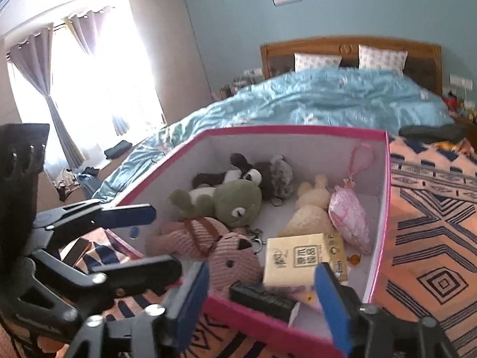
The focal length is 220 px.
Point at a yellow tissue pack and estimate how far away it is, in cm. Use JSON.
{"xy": [298, 258], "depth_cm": 18.8}
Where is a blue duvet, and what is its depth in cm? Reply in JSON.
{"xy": [340, 95], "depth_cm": 93.1}
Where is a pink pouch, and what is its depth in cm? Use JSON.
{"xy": [349, 218], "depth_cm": 20.8}
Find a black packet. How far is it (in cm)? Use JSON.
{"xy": [260, 298], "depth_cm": 17.4}
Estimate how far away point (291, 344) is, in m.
0.127
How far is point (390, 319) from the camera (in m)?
0.063
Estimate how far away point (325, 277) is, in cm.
9.6
